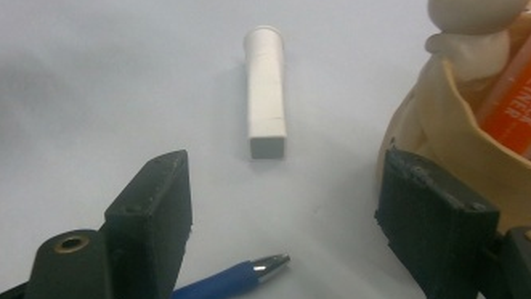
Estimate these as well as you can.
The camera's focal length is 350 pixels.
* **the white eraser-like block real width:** 0.018 metres
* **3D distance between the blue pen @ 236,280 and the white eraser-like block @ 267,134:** 0.071 metres
